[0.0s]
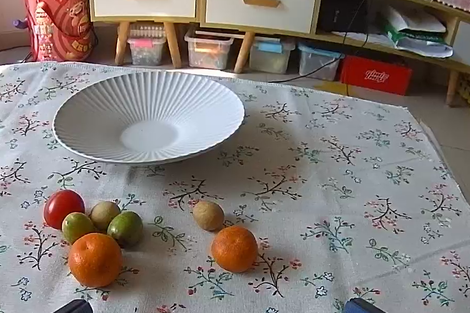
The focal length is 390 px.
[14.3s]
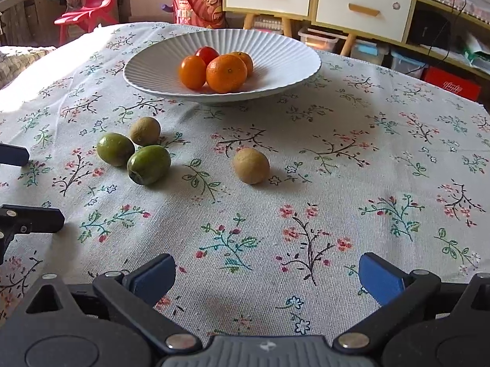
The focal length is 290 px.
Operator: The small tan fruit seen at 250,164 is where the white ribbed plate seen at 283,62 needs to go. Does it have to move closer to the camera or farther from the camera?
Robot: closer
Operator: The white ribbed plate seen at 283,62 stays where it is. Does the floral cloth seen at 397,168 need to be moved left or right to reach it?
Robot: left
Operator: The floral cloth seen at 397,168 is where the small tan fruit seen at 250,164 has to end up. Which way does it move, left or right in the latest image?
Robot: right
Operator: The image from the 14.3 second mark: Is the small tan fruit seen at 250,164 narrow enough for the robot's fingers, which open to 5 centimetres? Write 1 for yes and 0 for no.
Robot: 1
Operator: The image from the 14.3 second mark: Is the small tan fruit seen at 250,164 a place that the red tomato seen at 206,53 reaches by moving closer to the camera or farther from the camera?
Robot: closer
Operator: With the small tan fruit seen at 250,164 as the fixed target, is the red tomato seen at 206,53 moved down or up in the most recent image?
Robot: down
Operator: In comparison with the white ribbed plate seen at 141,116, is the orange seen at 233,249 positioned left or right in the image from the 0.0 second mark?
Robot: right
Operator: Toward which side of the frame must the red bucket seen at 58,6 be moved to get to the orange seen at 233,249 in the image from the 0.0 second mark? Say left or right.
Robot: right
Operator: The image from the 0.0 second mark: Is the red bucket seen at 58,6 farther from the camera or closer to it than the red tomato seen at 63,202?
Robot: farther
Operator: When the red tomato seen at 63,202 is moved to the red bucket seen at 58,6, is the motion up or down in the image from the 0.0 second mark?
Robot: up
